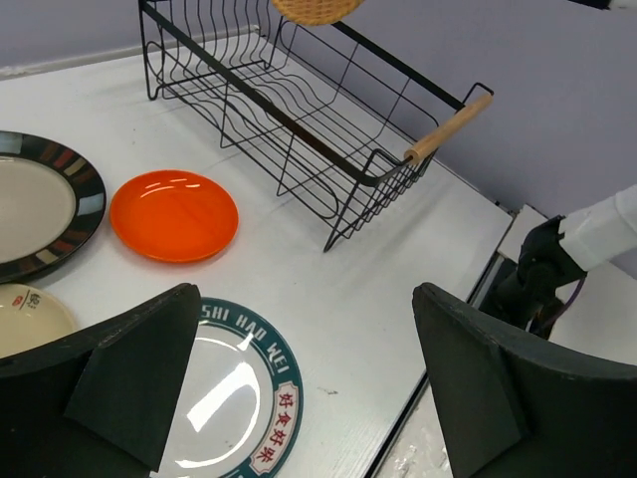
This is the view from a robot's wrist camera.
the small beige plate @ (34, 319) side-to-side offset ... Left by 26.5 centimetres.
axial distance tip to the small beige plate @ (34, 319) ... 9.4 centimetres.
